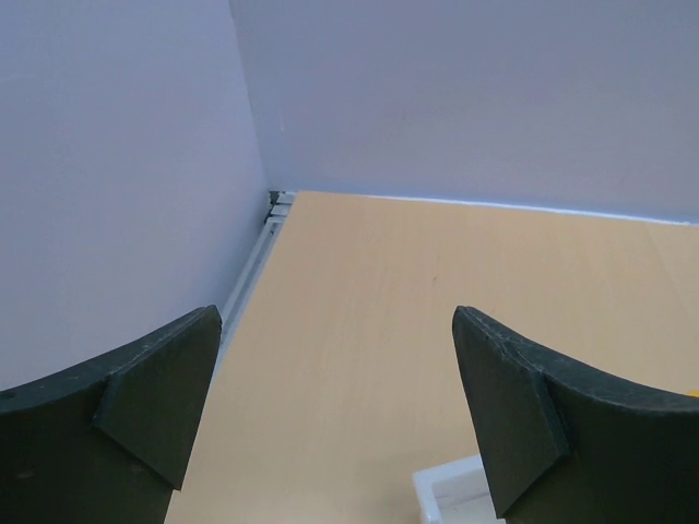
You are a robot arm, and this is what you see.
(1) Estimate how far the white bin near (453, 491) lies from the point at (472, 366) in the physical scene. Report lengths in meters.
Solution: about 0.235 m
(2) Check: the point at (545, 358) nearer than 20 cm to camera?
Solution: yes
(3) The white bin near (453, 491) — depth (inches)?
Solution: about 12.4 in
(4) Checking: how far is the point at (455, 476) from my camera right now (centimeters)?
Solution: about 29.1 cm
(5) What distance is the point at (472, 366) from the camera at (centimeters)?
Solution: about 12.9 cm
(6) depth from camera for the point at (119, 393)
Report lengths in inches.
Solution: about 3.4 in
